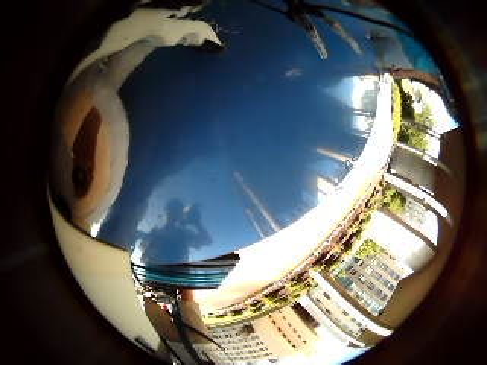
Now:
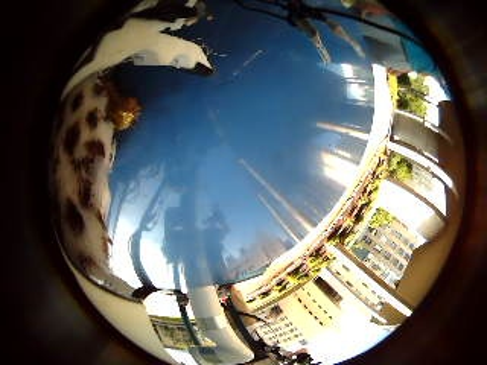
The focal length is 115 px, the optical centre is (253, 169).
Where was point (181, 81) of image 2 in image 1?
on the gripper
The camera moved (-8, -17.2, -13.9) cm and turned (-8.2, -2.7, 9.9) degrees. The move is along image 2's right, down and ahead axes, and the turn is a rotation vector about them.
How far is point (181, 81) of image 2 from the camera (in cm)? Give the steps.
In image 1: it moves with the camera, so can't triangulate
Estimated depth ≈ 5.8 cm
